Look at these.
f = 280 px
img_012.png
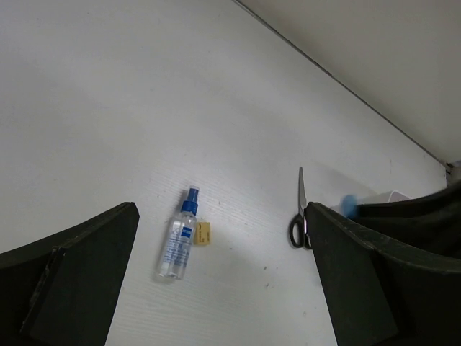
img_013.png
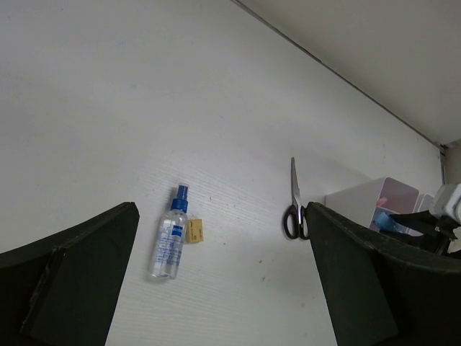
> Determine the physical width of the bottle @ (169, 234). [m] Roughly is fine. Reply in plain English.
Probably around 0.04m.
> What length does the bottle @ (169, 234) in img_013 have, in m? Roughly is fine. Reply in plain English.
Around 0.13m, longest side.
